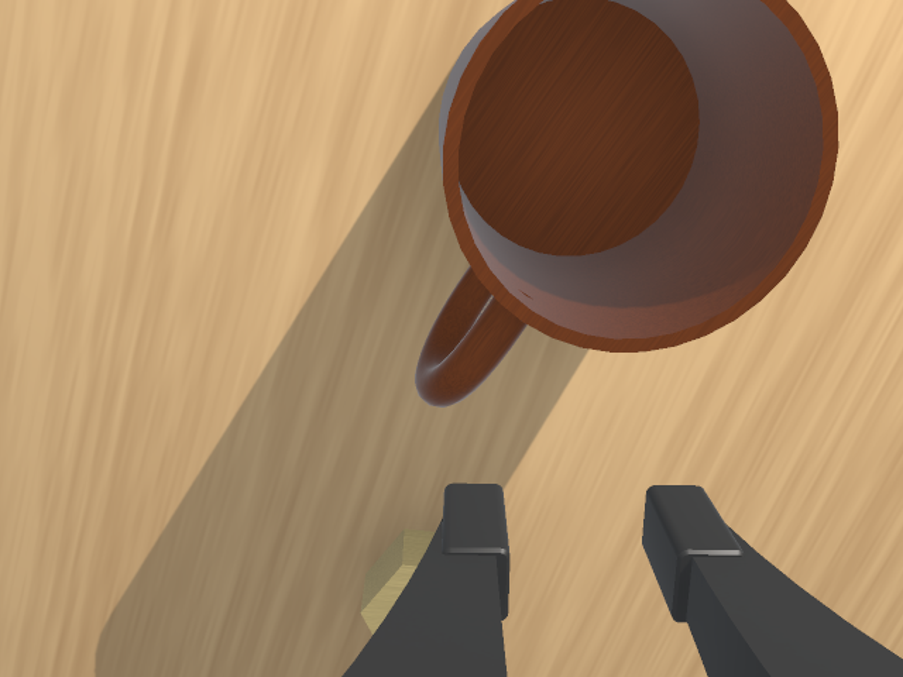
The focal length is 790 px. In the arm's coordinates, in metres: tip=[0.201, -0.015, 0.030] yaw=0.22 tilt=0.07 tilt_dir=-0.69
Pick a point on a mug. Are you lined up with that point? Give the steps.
Mug: at (625, 175)
Where the gripper would land: (512, 322)
Offset right in the picture ≈ 0.031 m
Offset up in the picture ≈ 0.045 m
Picture right, in the arm's axes = (cos(yaw), sin(yaw)) = (cos(0.22), sin(0.22)) = (0.976, 0.218)
Picture up, in the arm's axes = (-sin(yaw), cos(yaw)) = (-0.218, 0.976)
Move = offset right × picture right + offset up × picture up = 0.031 × (0.976, 0.218) + 0.045 × (-0.218, 0.976) = (0.020, 0.051) m
New position = tip + move = (0.201, -0.015) + (0.020, 0.051) = (0.221, 0.036) m
Distance to move = √(0.020² + 0.051²) = 0.055 m
Lined up (within 0.02 m)? 0.055 ≥ 0.02, so no
